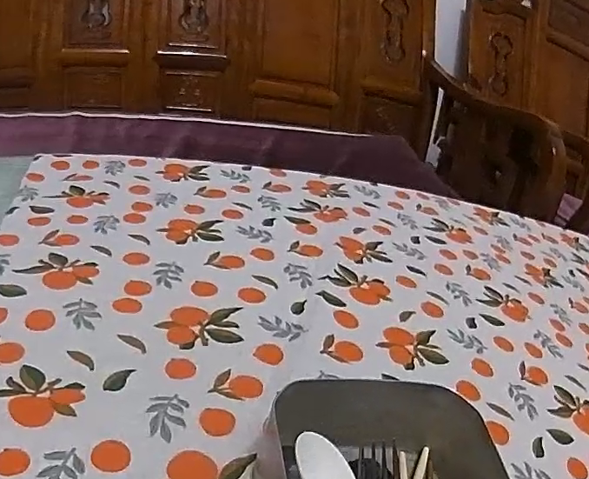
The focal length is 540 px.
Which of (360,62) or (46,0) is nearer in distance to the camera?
(46,0)

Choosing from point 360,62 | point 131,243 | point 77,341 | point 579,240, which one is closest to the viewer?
point 77,341

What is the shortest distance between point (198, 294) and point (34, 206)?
207 millimetres

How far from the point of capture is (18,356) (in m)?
0.299

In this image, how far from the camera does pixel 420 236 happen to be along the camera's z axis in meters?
0.592

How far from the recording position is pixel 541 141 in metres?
0.852

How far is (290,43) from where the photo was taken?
48.98 inches

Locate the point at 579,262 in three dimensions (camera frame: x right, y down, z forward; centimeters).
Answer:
(40.8, 0.5, 68.5)

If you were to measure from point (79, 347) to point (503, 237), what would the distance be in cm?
54.9

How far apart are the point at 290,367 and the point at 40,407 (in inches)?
6.44

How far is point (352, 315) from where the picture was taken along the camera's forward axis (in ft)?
1.386

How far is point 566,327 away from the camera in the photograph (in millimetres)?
509

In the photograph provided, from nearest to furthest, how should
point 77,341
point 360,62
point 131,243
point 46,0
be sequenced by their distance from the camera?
point 77,341
point 131,243
point 46,0
point 360,62

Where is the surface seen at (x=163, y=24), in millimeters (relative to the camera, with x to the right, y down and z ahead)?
(-267, -517, 1171)

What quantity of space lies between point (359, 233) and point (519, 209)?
1.612 feet

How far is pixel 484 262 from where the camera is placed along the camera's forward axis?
1.904ft

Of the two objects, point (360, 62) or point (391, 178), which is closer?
point (391, 178)

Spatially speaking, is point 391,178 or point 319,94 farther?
point 319,94

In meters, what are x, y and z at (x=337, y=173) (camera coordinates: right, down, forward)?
(0.087, -0.129, 1.041)

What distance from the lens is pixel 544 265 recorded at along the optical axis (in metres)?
0.632

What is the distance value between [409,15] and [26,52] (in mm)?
934

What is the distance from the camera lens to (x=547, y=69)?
54.73 inches

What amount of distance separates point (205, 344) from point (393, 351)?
0.142 m
